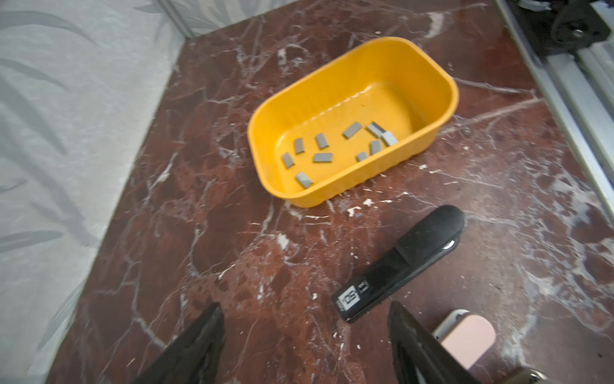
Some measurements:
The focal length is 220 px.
Vertical direction of the black stapler at pixel (405,262) from the small pink stapler at pixel (464,339) in the frame: up
the way the small pink stapler at pixel (464,339) has to move sideways to be horizontally centred in the shot: left.
